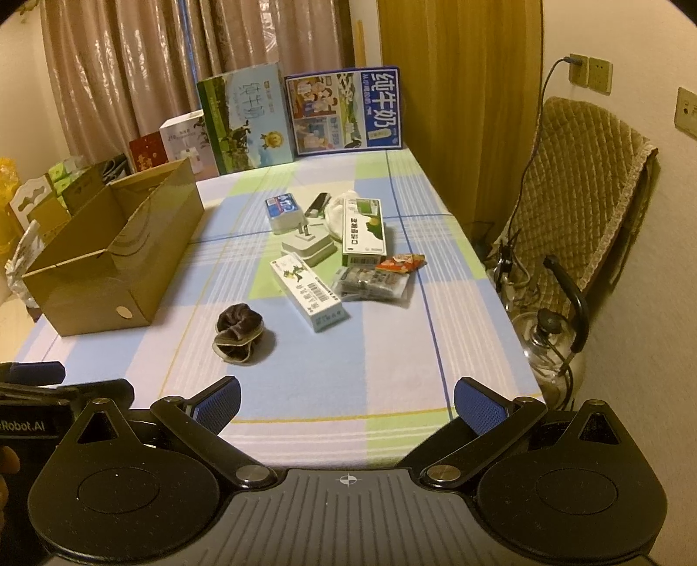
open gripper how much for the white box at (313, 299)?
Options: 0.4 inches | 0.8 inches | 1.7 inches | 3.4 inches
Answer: 1.7 inches
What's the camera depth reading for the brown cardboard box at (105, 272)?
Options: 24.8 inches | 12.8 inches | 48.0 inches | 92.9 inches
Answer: 12.8 inches
